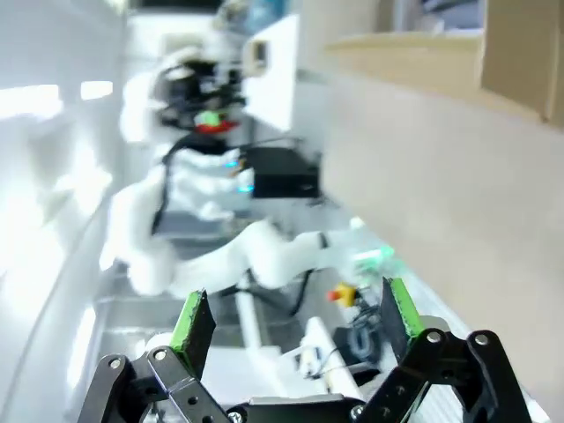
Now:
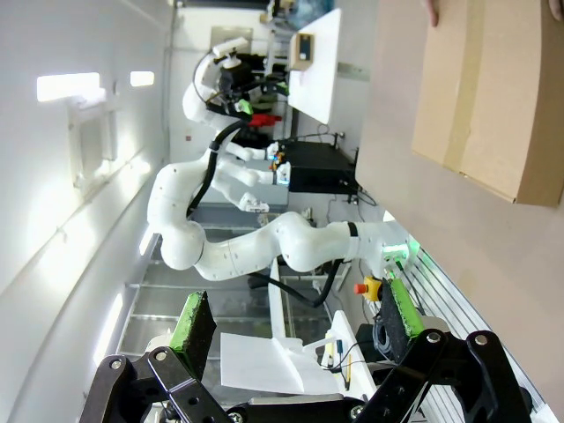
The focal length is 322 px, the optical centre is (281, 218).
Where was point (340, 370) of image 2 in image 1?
[321, 376]
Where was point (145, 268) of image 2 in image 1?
[112, 282]
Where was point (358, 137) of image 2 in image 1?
[318, 141]
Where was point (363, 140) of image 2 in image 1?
[329, 147]
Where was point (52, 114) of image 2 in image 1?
[10, 131]
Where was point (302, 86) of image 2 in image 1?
[260, 92]
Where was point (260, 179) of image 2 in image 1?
[223, 187]
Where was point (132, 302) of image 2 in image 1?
[103, 317]
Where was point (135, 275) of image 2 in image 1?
[102, 290]
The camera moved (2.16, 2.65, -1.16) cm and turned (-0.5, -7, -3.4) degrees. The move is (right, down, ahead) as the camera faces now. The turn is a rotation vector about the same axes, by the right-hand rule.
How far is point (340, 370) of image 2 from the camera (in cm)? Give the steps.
Match in image 1: (321, 376)
Lens distortion: too large to triangulate
Depth by eye ≈ 105.8 cm
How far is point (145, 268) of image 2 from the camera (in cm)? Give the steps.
Match in image 1: (112, 282)
Lens distortion: too large to triangulate
Depth by eye ≈ 434.4 cm
